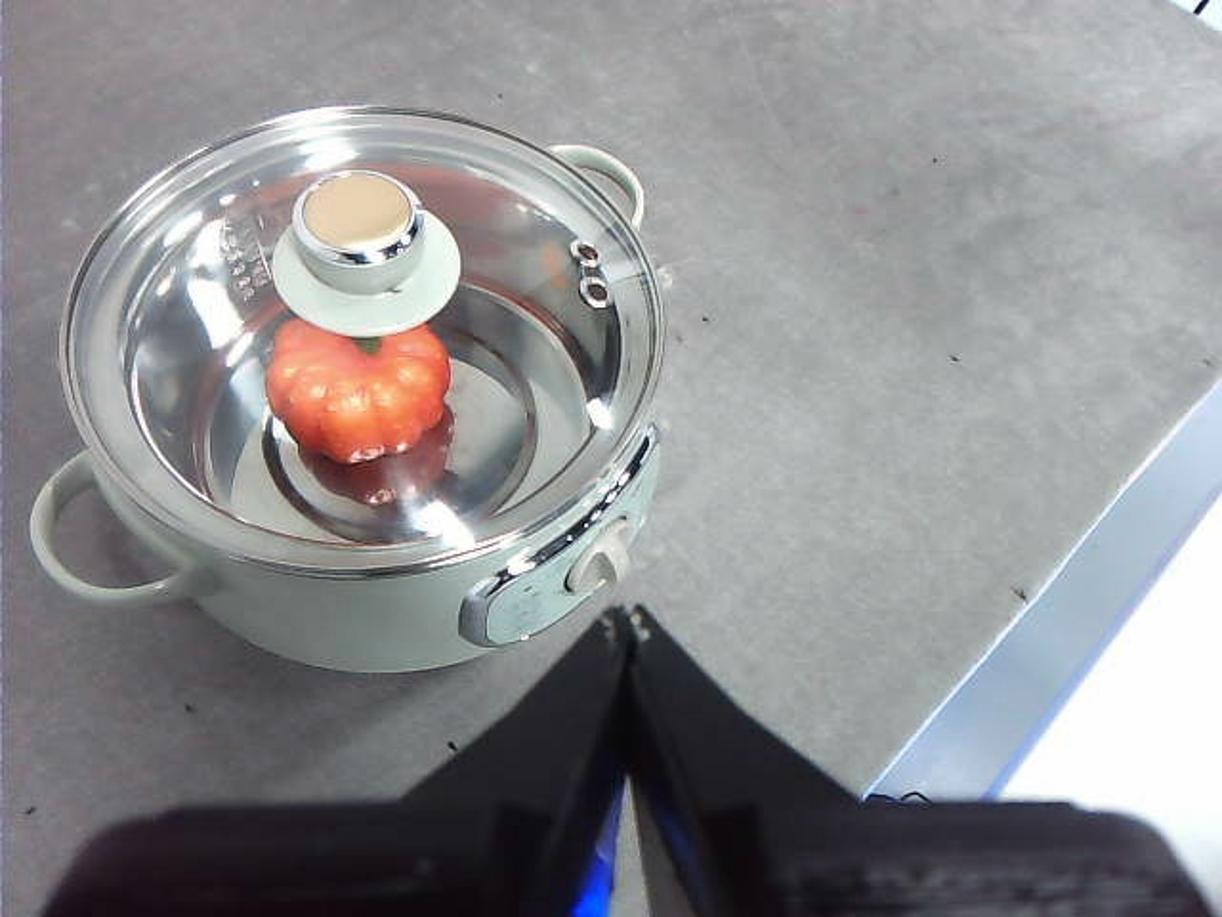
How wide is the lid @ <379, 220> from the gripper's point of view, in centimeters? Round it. 24 cm
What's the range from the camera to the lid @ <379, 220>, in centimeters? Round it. 32 cm
